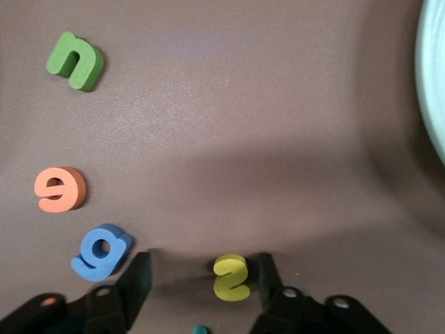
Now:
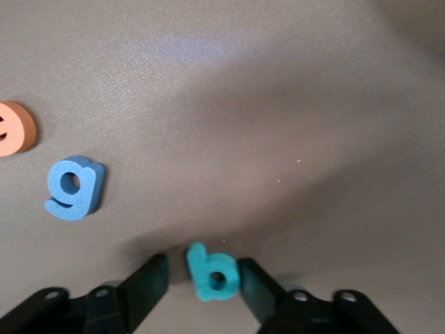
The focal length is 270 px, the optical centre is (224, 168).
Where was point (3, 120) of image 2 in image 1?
[62, 183]
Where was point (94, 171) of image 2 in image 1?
[125, 243]
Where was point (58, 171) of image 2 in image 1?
[94, 236]
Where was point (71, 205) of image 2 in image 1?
[95, 267]
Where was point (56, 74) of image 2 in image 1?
[118, 155]
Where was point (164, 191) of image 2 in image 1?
[180, 272]
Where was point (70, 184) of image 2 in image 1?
[101, 248]
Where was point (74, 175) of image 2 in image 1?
[106, 242]
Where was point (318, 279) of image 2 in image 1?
out of view
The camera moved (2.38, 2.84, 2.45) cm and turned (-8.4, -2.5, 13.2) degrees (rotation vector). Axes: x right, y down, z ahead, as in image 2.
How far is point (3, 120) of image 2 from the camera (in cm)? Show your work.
In image 1: (62, 183)
Lens distortion: small
Without the rotation = (62, 183) rotated by (8.4, 2.5, -13.2) degrees = (82, 178)
Parallax in x = 82 − 3 = 79 px
Pixels from centre = 82 − 224 = -142 px
Depth = (focal length × move right − pixels from centre × move ahead) ÷ parallax = (270 × 2.38 − (-142) × 2.45) ÷ 79 = (642.6 − (-347.9)) ÷ 79 = 990.5 ÷ 79 = 12.5 cm
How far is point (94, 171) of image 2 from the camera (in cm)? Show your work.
In image 1: (125, 243)
Lens distortion: small
Without the rotation = (125, 243) rotated by (8.4, 2.5, -13.2) degrees = (155, 219)
Parallax in x = 155 − 94 = 61 px
Pixels from centre = 155 − 224 = -69 px
Depth = (focal length × move right − pixels from centre × move ahead) ÷ parallax = (270 × 2.38 − (-69) × 2.45) ÷ 61 = (642.6 − (-169.05)) ÷ 61 = 811.65 ÷ 61 = 13.3 cm
